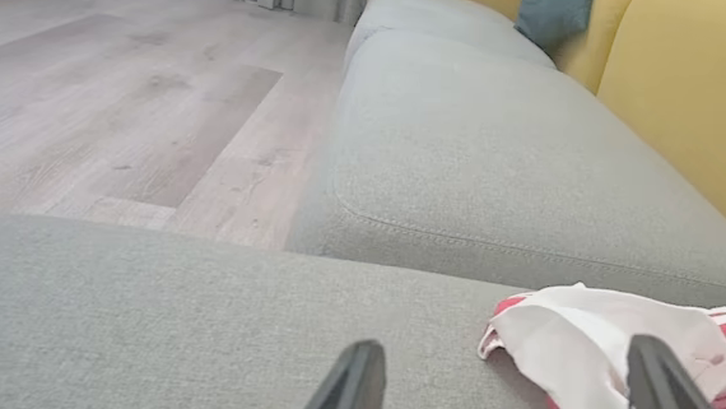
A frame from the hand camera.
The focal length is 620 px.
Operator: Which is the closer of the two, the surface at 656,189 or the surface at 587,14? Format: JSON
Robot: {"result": "surface at 656,189"}
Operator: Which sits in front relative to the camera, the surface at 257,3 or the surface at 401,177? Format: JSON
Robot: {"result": "surface at 401,177"}
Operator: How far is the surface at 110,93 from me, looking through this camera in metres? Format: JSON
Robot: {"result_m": 1.86}
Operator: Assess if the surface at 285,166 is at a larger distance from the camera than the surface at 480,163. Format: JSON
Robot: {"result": true}
